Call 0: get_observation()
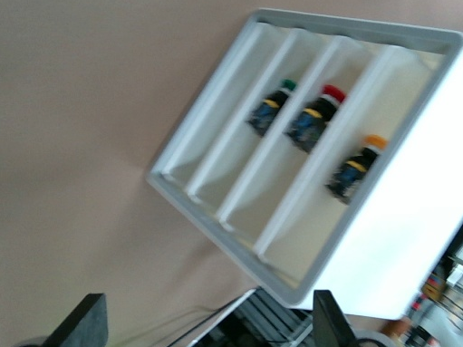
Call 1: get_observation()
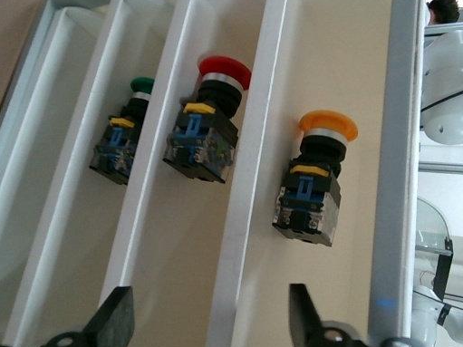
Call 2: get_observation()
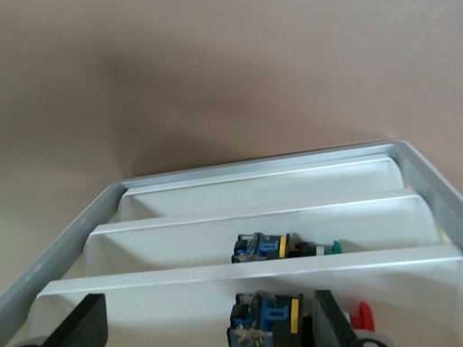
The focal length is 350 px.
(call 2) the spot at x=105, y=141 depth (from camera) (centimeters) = 35.1
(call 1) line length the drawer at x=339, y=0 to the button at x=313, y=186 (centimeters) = 11.6
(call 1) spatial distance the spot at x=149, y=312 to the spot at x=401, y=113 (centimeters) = 16.4
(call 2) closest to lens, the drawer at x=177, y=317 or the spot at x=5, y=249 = drawer at x=177, y=317
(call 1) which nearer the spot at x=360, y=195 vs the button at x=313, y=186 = button at x=313, y=186
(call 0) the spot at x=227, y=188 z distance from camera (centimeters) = 46.0
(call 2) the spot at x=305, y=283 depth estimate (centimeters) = 19.4
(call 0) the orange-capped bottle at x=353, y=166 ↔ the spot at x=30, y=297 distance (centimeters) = 44.4
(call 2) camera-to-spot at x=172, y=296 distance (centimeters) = 21.1
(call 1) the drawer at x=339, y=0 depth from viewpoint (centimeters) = 21.2
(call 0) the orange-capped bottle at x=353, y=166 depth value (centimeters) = 37.4
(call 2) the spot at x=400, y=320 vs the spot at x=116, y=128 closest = spot at x=400, y=320
